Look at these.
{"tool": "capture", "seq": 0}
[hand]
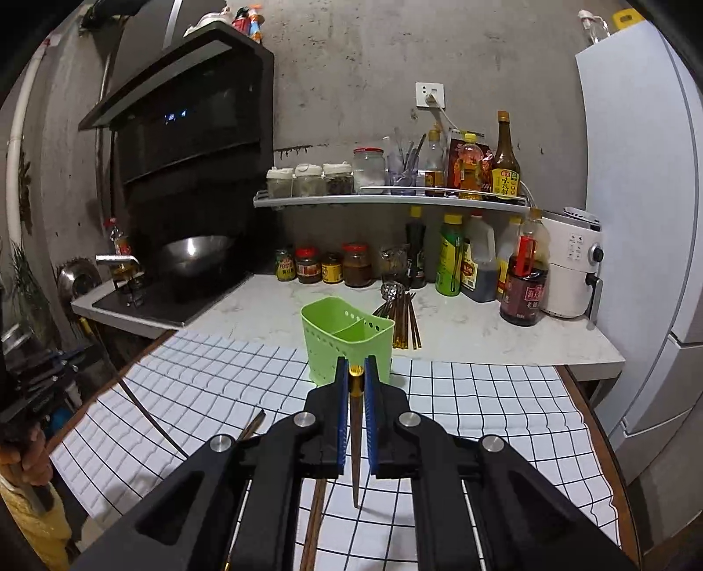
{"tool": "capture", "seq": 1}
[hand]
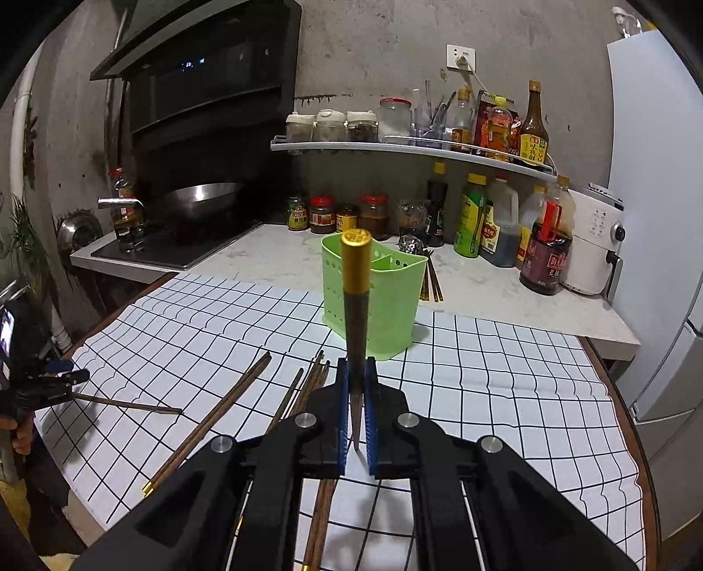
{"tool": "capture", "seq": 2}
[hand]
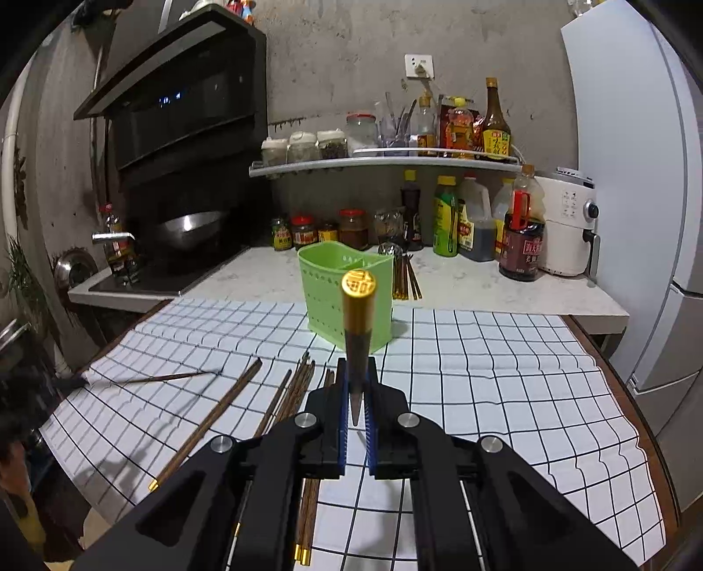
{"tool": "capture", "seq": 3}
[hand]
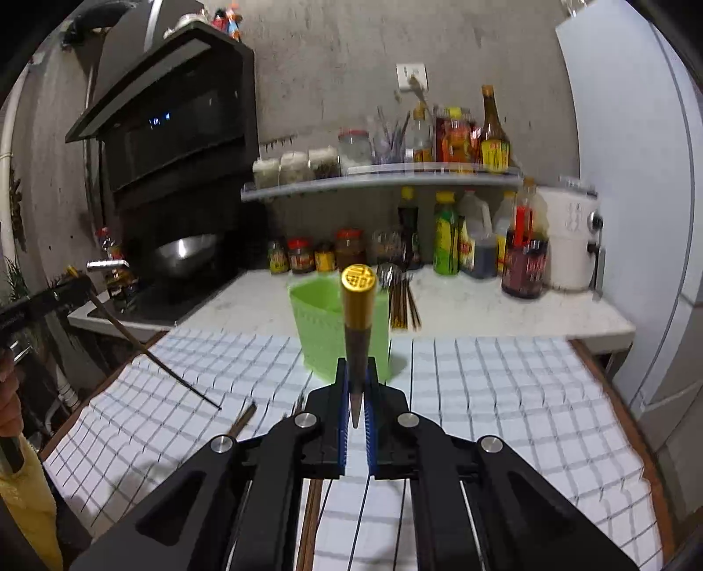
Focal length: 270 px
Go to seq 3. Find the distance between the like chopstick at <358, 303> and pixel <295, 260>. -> 0.81 m
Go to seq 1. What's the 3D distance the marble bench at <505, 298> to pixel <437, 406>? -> 0.36 m
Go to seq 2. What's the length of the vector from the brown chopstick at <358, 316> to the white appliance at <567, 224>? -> 0.76 m
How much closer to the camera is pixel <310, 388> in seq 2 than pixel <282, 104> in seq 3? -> 0.35 m
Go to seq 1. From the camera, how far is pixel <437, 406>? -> 0.29 m
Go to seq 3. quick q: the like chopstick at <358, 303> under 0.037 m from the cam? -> no
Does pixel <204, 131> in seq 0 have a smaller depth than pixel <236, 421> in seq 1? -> no
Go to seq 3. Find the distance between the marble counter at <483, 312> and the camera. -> 0.55 m
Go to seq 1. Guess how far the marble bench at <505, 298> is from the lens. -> 0.53 m
